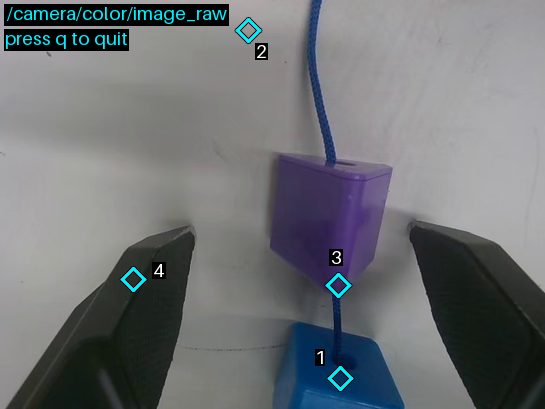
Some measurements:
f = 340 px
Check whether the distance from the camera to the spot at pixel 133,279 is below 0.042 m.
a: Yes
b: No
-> b
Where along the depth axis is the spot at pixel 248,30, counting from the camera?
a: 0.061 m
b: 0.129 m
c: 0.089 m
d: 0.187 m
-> c
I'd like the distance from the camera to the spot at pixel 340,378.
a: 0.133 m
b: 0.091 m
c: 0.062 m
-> b
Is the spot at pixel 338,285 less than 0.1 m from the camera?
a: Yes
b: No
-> a
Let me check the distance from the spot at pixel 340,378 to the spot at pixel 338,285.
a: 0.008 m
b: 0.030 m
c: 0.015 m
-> b
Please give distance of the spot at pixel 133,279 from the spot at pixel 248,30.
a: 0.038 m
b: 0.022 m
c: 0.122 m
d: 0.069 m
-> d
